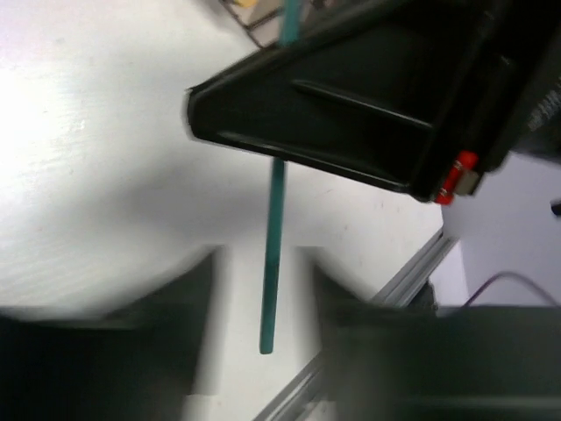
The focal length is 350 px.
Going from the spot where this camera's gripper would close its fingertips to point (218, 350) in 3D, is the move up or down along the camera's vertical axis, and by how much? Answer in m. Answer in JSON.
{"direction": "down", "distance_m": 0.090}

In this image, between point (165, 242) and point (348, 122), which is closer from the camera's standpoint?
point (348, 122)

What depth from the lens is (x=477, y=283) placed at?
0.713 meters

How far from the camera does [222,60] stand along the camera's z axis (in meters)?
0.284

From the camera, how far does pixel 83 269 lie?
0.659ft

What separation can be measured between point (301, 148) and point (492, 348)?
0.084 meters

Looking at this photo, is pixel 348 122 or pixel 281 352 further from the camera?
pixel 281 352

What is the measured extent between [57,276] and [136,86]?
130mm

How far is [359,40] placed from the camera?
108mm

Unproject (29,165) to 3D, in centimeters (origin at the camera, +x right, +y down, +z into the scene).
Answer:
(-13.2, -2.6, 18.4)

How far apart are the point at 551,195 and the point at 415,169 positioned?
629 mm

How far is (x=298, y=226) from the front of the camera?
0.347 metres

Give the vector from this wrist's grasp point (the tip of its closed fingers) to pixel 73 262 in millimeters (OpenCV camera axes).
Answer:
(-111, 11, 48)

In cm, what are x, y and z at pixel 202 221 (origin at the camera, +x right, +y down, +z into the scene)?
(-5.5, 0.6, 26.3)

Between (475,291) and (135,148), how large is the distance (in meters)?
0.745

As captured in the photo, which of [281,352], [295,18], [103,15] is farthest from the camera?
[281,352]

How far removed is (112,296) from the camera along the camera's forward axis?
0.090m

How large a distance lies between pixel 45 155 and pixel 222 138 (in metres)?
0.135

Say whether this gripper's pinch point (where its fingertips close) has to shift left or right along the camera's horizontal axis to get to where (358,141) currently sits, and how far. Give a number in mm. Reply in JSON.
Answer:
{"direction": "right", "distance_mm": 35}

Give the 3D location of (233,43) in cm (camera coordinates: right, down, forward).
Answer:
(-3.5, -14.6, 29.4)

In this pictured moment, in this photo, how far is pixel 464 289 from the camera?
728 millimetres

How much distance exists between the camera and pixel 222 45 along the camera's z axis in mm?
285

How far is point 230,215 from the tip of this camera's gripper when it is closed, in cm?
13.8

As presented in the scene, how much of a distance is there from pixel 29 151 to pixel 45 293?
0.078 m

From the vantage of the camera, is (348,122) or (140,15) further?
(140,15)

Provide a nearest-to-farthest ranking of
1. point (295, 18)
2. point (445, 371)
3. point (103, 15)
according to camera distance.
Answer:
1. point (445, 371)
2. point (295, 18)
3. point (103, 15)

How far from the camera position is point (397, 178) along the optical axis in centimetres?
12.5
